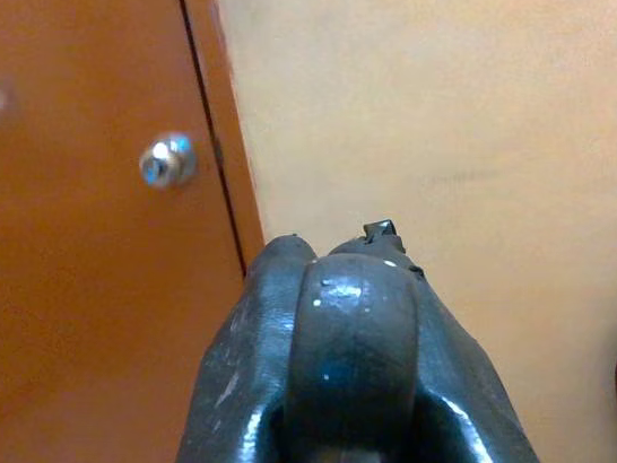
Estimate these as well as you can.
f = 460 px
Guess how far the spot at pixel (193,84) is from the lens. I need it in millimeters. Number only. 513
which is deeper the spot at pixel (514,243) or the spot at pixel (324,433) spot at pixel (514,243)
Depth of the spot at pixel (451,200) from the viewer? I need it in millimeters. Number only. 536
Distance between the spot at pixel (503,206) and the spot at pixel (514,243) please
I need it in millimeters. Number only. 51
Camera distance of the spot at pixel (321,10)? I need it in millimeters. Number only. 471
